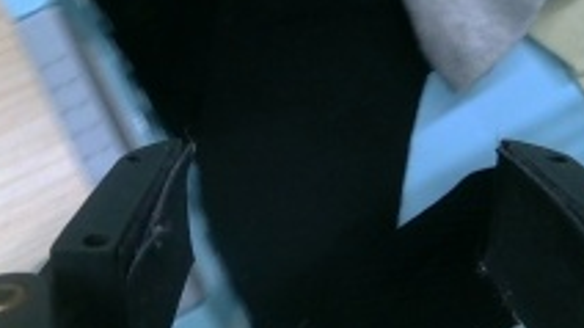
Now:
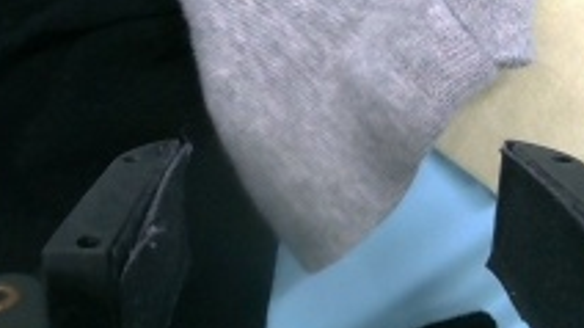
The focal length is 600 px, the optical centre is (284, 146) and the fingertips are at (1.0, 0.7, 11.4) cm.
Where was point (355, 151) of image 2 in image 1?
[494, 6]
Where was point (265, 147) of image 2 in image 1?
[437, 0]
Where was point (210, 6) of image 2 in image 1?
out of view
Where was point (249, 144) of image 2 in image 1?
out of view
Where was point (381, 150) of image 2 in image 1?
[514, 2]
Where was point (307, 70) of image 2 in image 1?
out of view
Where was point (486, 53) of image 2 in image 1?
out of view
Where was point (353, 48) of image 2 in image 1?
out of view
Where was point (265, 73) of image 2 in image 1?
out of view
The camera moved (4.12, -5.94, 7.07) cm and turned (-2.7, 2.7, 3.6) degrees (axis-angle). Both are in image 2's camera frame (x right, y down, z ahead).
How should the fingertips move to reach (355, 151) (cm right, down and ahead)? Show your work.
In image 1: (494, 6)
Lens distortion: small
Corrected for the turn = (494, 6) rotated by (2.7, -2.7, -3.6) degrees = (455, -34)
Shift in y = -34 - 151 = -185 px
Pixels from centre = -34 - 146 = -180 px
Depth = (focal length * move down - pixels from centre * move ahead) / shift = (600 * (-5.94) - (-180) * 7.07) / (-185) = (-3564 - (-1272.6)) / (-185) = -2291.4 / (-185) = 12.4 cm
Right of the camera = (x - centre x) * depth / focal length = (355 - 284) * 12.4 / 600 = 1.5 cm
Down from the camera = (y - centre y) * depth / focal length = (151 - 146) * 12.4 / 600 = 0.1 cm
Offset = (right, down, depth) - fingertips = (1.5, 0.1, 12.4) - (1.0, 0.7, 11.4) = (0.5, -0.6, 1.0) cm
Between the fingers? maybe
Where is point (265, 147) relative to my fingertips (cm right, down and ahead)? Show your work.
In image 1: (437, 0)
Lens distortion: small
Corrected for the turn = (437, 0) rotated by (2.7, -2.7, -3.6) degrees = (399, -37)
Shift in y = -37 - 147 = -184 px
Pixels from centre = -37 - 146 = -183 px
Depth = (focal length * move down - pixels from centre * move ahead) / shift = (600 * (-5.94) - (-183) * 7.07) / (-184) = (-3564 - (-1293.81)) / (-184) = -2270.19 / (-184) = 12.3 cm
Right of the camera = (x - centre x) * depth / focal length = (265 - 284) * 12.3 / 600 = -0.4 cm
Down from the camera = (y - centre y) * depth / focal length = (147 - 146) * 12.3 / 600 = 0.0 cm
Offset = (right, down, depth) - fingertips = (-0.4, 0.0, 12.3) - (1.0, 0.7, 11.4) = (-1.4, -0.7, 0.9) cm
Between the fingers? maybe
